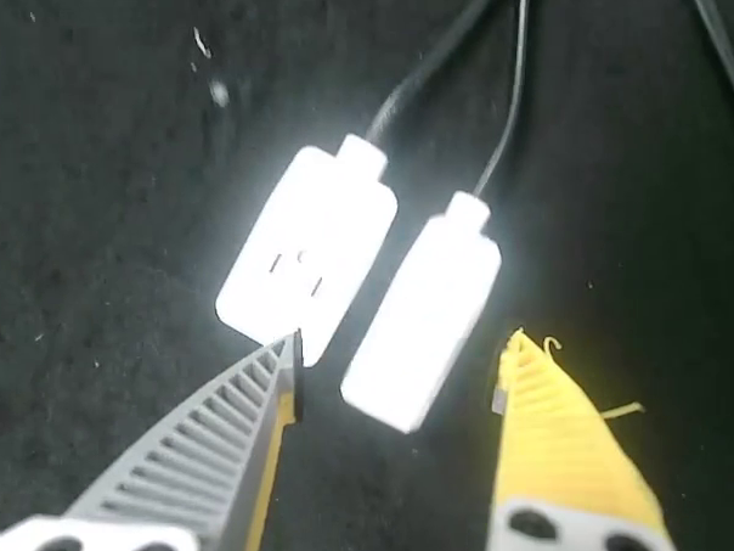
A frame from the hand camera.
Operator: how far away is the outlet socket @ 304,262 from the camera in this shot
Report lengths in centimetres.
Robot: The camera is separated from the outlet socket @ 304,262 by 13.1 cm.
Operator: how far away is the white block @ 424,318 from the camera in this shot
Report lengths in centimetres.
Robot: The camera is separated from the white block @ 424,318 by 13.0 cm.
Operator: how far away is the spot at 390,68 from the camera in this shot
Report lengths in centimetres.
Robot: The camera is separated from the spot at 390,68 by 14.2 cm.
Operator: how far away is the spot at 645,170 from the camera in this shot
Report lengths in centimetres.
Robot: The camera is separated from the spot at 645,170 by 13.7 cm.
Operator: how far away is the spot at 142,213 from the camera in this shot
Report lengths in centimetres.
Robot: The camera is separated from the spot at 142,213 by 15.7 cm.
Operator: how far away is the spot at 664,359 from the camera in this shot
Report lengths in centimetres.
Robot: The camera is separated from the spot at 664,359 by 14.0 cm.
